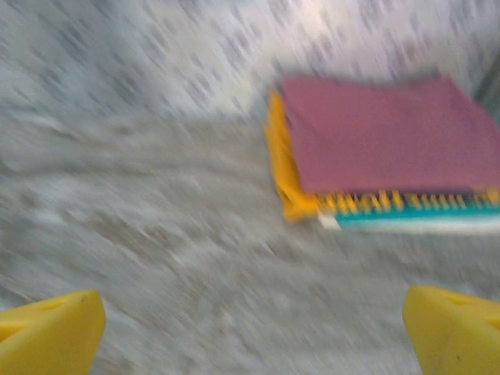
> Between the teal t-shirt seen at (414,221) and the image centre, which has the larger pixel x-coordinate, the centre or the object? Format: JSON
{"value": "the object"}
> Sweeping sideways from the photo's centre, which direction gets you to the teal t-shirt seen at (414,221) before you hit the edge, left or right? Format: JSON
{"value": "right"}
